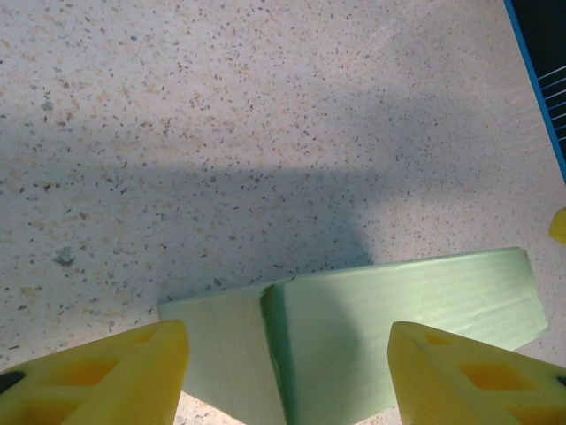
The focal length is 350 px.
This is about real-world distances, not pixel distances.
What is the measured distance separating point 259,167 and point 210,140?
3.5cm

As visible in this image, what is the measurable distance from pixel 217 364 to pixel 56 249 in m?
0.091

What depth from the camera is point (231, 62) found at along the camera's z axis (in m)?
0.225

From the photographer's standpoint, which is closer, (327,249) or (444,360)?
(444,360)

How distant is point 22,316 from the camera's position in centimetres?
13.8

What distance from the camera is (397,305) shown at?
111mm

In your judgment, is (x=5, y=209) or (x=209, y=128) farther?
(x=209, y=128)

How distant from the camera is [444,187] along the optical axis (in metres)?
0.331

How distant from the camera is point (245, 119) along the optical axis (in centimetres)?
22.1

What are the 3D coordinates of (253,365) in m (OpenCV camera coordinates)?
(-0.008, 0.042, 0.095)

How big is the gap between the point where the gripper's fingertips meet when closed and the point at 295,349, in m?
0.006

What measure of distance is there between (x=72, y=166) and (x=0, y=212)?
0.112 ft

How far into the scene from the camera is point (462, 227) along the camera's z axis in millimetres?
333

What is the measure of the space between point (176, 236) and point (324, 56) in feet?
0.630

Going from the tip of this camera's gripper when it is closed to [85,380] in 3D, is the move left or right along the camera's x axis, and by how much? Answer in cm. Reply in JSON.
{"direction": "left", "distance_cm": 4.3}

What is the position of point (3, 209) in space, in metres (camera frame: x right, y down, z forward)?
(-0.117, -0.001, 0.142)

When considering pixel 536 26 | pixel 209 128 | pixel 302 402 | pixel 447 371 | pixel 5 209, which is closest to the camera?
pixel 447 371

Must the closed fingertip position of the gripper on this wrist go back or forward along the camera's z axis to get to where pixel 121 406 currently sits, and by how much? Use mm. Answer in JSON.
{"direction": "back", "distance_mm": 34}

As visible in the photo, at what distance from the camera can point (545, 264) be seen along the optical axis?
16.36 inches

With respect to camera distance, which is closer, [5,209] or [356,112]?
[5,209]

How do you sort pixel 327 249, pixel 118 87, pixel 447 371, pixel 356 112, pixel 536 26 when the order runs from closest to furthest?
pixel 447 371 → pixel 118 87 → pixel 327 249 → pixel 356 112 → pixel 536 26

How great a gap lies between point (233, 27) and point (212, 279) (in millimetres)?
168

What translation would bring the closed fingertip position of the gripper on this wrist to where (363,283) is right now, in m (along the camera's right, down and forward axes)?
(0.023, -0.012, 0.012)

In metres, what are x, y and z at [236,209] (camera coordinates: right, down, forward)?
(-0.027, -0.002, 0.202)

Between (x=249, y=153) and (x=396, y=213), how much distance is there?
137mm

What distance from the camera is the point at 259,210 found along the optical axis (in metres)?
0.211

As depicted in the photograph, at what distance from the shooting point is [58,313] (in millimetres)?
145
